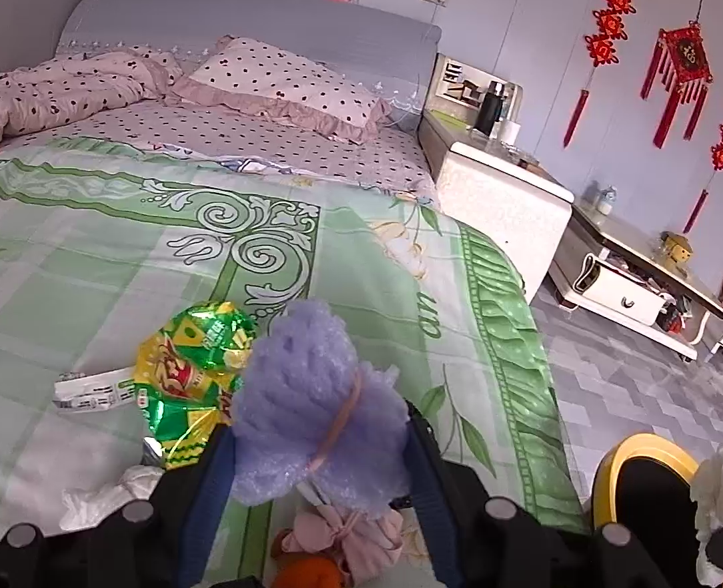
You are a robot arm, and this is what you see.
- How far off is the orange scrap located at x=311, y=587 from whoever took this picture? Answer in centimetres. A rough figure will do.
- 18 centimeters
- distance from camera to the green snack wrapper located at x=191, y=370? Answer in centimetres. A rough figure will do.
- 27 centimeters
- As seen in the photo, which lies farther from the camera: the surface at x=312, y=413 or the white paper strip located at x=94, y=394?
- the white paper strip located at x=94, y=394
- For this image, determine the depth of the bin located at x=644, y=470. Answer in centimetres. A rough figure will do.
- 37 centimeters
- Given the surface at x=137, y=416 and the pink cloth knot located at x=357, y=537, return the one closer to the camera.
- the pink cloth knot located at x=357, y=537
